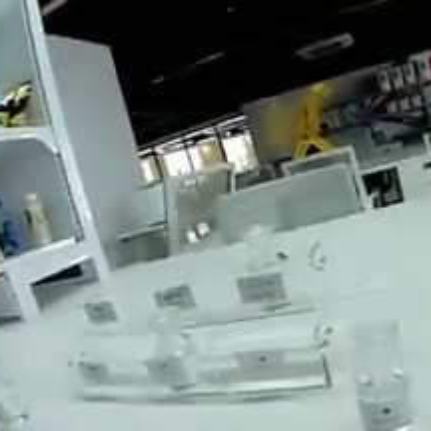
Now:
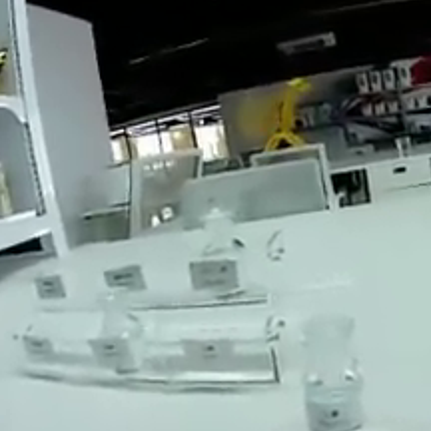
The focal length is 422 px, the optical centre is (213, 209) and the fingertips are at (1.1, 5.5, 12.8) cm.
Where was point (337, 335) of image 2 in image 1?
[384, 337]
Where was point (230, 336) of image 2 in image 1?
[281, 345]
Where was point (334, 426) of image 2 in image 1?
[386, 423]
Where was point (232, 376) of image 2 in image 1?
[286, 383]
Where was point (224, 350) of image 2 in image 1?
[276, 359]
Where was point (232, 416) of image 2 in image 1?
[288, 421]
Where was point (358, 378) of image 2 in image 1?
[406, 375]
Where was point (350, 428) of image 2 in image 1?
[401, 423]
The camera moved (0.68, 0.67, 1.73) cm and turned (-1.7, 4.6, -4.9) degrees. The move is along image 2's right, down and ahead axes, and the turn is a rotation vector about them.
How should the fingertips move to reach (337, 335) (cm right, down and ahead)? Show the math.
In image 1: (384, 337)
Lens distortion: too large to triangulate
Estimated depth ≈ 26.2 cm
Right of the camera ≈ 8.2 cm
Down from the camera ≈ 8.3 cm
From the fingertips = (right, down, depth) - fingertips = (8.2, 8.3, 26.2) - (1.1, 5.5, 12.8) = (7.1, 2.8, 13.4) cm
Is that point where the fingertips would close? no
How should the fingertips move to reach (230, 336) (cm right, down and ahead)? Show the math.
In image 1: (281, 345)
Lens distortion: small
Corrected for the turn = (281, 345) rotated by (1.7, -4.6, 4.9) degrees = (235, 334)
Disparity in x = 235 - 230 = 5 px, too small to triangulate
Estimated depth ≈ 38.0 cm
Right of the camera ≈ 1.6 cm
Down from the camera ≈ 11.7 cm
From the fingertips = (right, down, depth) - fingertips = (1.6, 11.7, 38.0) - (1.1, 5.5, 12.8) = (0.5, 6.2, 25.2) cm
Is that point where the fingertips would close? no
